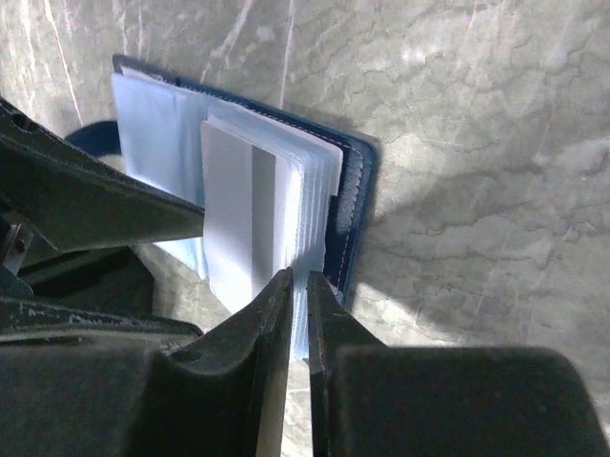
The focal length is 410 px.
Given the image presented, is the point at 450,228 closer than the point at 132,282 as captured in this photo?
Yes

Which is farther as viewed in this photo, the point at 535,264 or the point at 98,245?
the point at 98,245

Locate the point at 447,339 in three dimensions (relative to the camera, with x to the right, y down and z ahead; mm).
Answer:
(46, 36, 133)

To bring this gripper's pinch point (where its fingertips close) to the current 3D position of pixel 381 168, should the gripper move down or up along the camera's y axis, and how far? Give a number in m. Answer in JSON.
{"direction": "up", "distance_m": 0.037}

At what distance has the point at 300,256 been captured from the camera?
14.7cm

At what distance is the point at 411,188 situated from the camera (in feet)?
0.41

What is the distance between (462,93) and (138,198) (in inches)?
5.13

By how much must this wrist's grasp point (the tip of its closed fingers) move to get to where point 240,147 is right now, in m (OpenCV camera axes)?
(-0.021, -0.047, 0.000)

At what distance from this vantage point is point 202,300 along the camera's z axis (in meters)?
0.25

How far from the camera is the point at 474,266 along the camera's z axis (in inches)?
4.63

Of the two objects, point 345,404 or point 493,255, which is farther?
point 493,255

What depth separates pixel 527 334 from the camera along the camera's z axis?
11.3cm

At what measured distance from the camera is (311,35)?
0.13 metres

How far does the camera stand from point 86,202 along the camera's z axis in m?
0.17

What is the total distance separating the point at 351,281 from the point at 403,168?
5.0cm

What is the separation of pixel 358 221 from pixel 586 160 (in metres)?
0.07

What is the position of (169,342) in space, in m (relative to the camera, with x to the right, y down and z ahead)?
(-0.048, 0.041, 0.148)

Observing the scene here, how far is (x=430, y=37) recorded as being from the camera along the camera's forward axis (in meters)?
0.10

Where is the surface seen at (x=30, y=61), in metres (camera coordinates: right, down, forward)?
(-0.212, -0.129, 0.320)

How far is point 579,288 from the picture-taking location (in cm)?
10.0

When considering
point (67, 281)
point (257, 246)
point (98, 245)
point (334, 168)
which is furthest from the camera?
point (67, 281)

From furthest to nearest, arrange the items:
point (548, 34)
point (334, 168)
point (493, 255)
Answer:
point (334, 168) > point (493, 255) > point (548, 34)

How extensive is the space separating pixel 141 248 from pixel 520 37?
0.26 meters

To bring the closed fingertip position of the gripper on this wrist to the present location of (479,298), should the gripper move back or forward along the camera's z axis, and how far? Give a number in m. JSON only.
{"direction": "back", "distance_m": 0.030}

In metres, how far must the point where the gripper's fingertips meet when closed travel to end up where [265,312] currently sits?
0.05

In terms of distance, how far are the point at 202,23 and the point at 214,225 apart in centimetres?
8.2

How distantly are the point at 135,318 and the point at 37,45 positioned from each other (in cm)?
26.2
